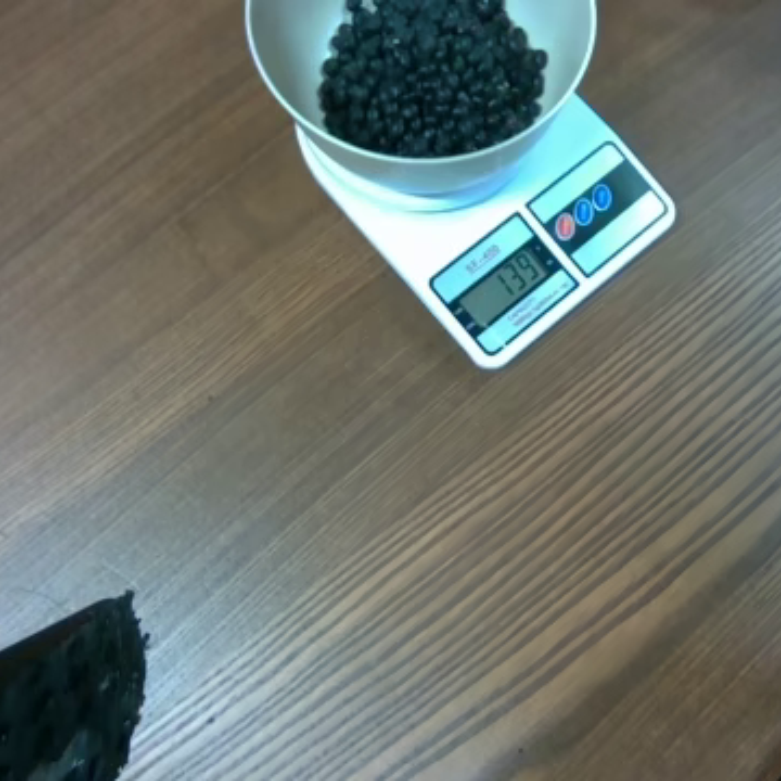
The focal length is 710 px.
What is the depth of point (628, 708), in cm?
37.0
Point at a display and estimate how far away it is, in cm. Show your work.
Pixel: (519, 272)
Edge pixels: (469, 315), (538, 259)
Size in pixels = √((538 - 469)² + (315 - 259)²) = 89 px
Real size ≈ 5.1 cm
Depth = focal length · real size / size in pixels = 710 · 5.1 / 89 = 40.7 cm
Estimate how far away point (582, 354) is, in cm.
40.8
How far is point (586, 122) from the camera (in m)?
0.413
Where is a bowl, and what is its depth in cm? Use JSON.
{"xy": [443, 174], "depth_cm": 33.5}
